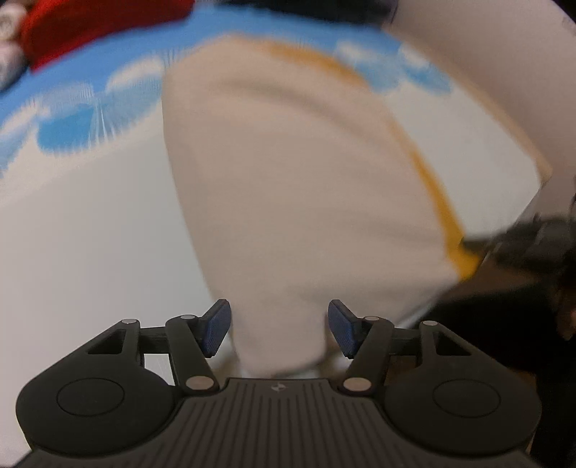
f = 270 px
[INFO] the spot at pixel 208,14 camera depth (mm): 673
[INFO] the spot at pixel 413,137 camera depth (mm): 404
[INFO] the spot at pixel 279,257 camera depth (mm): 169
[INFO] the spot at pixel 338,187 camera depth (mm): 205
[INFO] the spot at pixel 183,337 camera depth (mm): 83
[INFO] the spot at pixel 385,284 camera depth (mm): 183
